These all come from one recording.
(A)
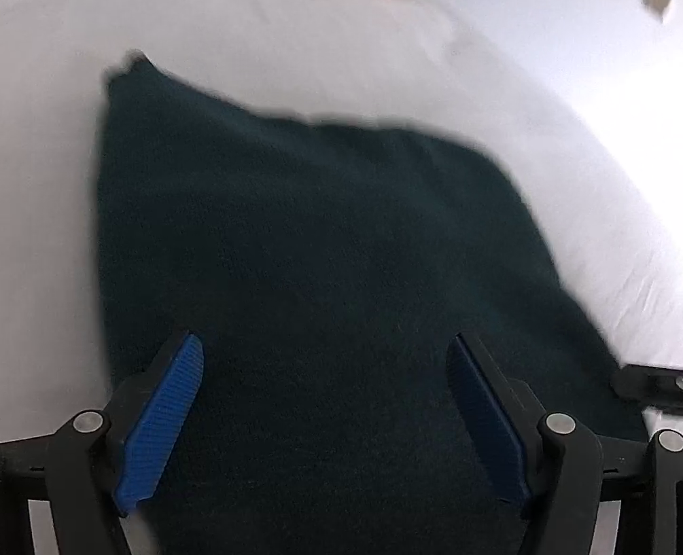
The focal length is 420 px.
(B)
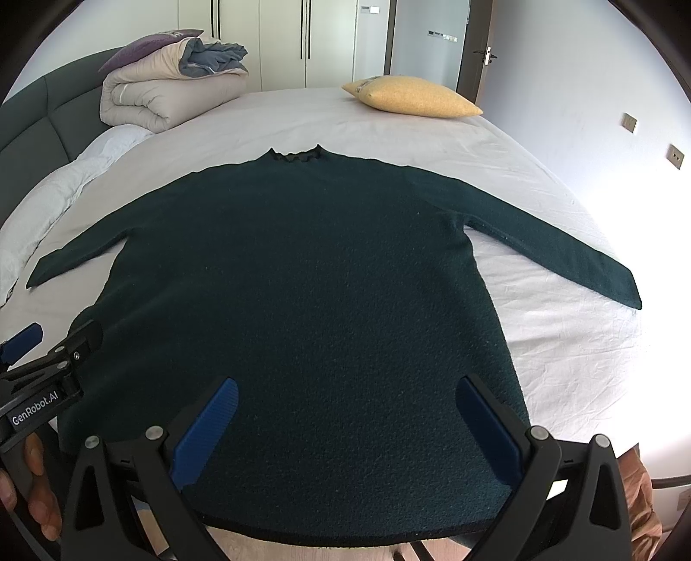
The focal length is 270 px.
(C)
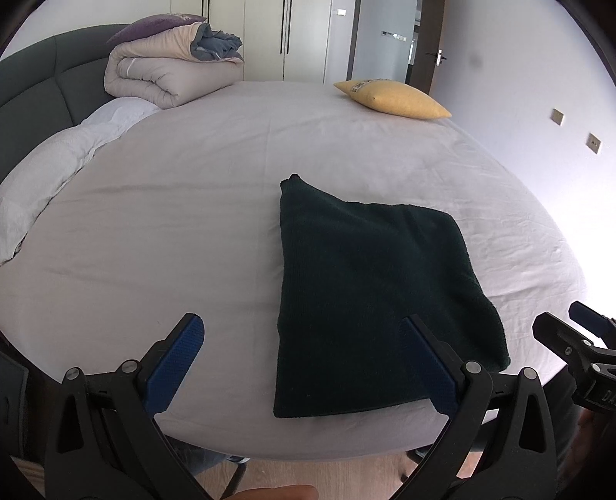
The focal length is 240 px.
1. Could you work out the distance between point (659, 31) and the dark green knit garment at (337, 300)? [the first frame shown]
around 181.9 centimeters
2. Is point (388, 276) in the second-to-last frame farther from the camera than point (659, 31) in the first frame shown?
nope
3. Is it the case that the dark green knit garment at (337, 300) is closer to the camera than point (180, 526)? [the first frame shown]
nope
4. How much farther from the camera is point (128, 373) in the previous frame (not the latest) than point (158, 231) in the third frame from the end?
3.1 centimeters
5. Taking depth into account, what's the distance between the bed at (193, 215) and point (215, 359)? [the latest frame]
around 21.3 centimeters
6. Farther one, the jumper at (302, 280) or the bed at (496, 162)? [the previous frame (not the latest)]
the bed
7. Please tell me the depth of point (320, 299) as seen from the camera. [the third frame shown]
around 17.7 centimeters
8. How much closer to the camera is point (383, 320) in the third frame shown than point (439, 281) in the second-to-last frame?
10.5 centimeters
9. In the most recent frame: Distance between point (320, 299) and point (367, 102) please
around 87.8 centimeters
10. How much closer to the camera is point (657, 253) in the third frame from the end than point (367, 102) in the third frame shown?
34.8 centimeters
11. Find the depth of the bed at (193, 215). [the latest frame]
around 32.1 centimeters
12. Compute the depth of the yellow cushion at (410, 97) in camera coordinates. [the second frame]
around 69.4 centimeters
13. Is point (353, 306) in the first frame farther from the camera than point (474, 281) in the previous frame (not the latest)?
nope
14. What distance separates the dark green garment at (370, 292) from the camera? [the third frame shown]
around 18.7 centimeters
